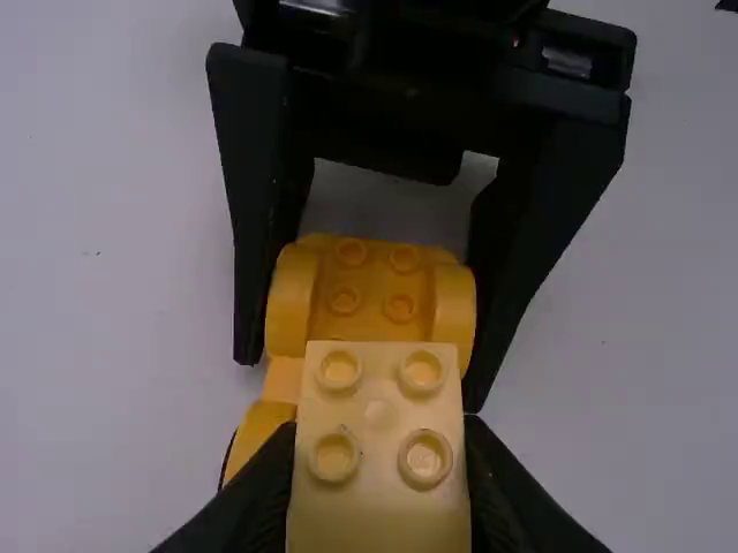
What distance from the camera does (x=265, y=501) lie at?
0.064 meters

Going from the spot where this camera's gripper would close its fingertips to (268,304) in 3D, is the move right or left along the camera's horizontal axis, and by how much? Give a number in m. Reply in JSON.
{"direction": "left", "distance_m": 0.029}

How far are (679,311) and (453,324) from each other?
10.3 centimetres

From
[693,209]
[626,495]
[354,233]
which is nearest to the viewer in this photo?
[626,495]

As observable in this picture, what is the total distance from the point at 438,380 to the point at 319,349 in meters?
0.025

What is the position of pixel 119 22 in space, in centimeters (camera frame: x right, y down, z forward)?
(-12.6, -12.6, 21.7)

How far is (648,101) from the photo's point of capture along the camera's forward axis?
22.4 centimetres

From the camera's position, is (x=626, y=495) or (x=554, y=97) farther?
(x=626, y=495)

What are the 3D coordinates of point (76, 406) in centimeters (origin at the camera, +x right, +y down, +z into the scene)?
(-8.7, 3.6, 12.8)

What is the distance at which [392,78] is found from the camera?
104mm

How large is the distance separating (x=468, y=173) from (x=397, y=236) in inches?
1.79

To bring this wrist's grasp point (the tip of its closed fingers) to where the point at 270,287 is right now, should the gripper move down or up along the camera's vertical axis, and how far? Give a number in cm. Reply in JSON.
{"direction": "up", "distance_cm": 3.3}

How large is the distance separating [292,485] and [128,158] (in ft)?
0.500

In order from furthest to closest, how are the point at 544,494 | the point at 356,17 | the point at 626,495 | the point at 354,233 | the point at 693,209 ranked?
the point at 693,209 → the point at 354,233 → the point at 626,495 → the point at 356,17 → the point at 544,494

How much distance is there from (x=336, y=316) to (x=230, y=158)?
48 mm

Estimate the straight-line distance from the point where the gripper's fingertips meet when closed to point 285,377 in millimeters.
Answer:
32

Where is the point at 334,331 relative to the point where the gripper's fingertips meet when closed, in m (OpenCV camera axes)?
(-0.012, -0.021, 0.025)

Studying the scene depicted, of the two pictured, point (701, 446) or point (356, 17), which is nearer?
point (356, 17)

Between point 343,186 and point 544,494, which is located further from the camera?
point 343,186

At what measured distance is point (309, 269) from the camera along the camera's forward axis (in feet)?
0.391

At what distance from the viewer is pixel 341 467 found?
8.1cm

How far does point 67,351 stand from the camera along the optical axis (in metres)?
0.136

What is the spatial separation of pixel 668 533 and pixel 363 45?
153 mm

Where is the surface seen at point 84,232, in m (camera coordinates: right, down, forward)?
(-0.104, -0.017, 0.157)

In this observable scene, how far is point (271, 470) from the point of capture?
0.070 m

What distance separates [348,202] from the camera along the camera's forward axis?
17.4cm

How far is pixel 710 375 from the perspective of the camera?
15.2 cm
